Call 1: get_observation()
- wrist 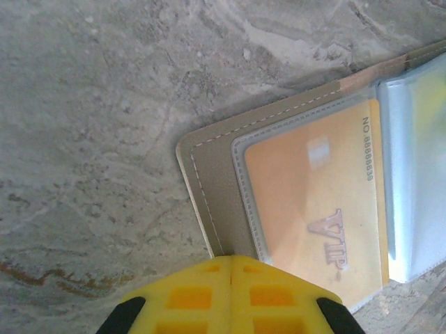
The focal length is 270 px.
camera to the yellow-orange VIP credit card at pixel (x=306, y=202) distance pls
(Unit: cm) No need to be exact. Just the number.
10
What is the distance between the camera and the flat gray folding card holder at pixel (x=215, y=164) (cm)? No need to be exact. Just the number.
8
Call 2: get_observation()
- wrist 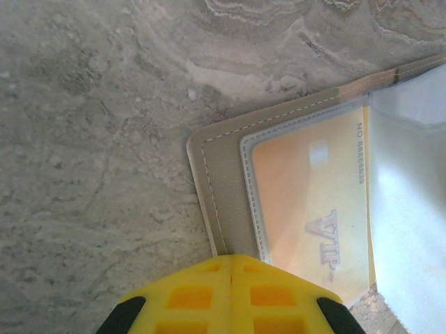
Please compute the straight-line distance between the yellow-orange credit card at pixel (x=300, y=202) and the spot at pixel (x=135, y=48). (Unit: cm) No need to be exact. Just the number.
7
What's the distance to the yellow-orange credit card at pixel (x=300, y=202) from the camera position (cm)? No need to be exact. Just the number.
10
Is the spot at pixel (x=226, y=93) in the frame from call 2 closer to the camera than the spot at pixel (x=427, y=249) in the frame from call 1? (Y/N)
Y
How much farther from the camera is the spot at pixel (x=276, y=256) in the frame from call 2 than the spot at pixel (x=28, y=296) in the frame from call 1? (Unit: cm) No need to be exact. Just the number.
3
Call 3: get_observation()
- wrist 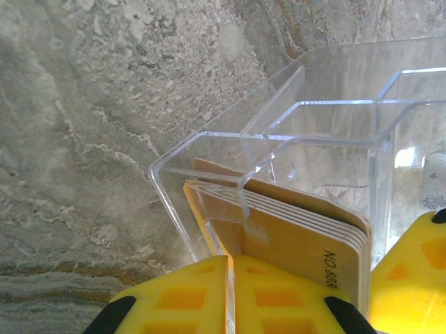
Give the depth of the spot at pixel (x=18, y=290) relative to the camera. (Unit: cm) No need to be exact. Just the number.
6
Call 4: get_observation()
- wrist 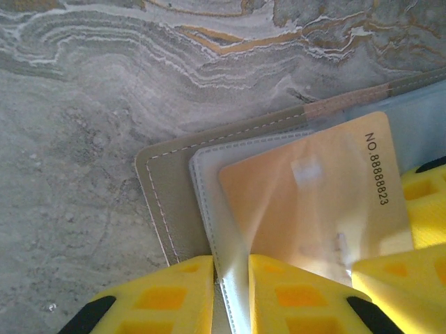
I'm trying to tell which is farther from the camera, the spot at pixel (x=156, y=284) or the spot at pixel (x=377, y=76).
spot at pixel (x=377, y=76)
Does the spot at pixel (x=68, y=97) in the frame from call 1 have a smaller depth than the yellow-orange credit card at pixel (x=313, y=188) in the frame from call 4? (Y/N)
Y
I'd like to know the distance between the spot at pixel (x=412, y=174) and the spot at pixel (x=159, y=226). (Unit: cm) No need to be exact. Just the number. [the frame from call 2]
9
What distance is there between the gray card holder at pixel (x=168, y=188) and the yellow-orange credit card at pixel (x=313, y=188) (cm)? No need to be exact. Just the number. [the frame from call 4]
5
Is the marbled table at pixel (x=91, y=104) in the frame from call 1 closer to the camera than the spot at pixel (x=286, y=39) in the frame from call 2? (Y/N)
Y
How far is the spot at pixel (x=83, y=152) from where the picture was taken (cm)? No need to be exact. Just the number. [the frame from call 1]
7
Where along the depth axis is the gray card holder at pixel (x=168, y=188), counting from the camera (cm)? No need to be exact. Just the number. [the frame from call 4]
9
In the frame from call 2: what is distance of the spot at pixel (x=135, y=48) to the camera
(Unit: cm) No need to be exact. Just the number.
7
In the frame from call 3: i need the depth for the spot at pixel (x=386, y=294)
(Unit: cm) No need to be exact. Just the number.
8
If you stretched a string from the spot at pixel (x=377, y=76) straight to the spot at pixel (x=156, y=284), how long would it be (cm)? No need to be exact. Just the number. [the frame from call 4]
11
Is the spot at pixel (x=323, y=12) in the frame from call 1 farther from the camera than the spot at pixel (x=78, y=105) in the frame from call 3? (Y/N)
Y
